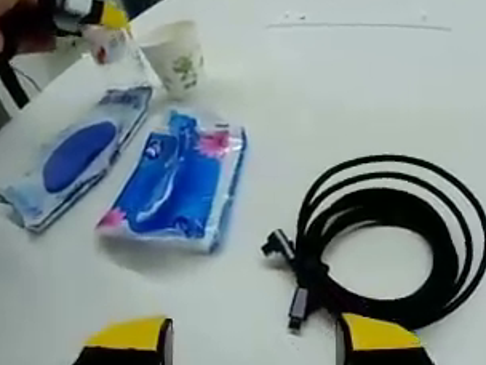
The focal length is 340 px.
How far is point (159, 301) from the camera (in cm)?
20.9
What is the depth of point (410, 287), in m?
0.173
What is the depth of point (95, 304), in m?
0.216
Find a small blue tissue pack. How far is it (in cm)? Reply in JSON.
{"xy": [173, 202], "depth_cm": 25.0}
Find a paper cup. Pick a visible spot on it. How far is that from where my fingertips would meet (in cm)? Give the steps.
Where the fingertips would meet: at (272, 307), depth ≈ 12.8 cm
Paper cup: at (173, 53), depth ≈ 35.2 cm
Forward = object depth - fingertip depth = 35.2 - 12.8 = 22.4 cm
Right of the fingertips ≈ -8.9 cm
Down from the fingertips ≈ -18.3 cm
Distance = √(forward² + right² + down²) = √(22.4² + (-8.9)² + (-18.3)²) = 30.3 cm
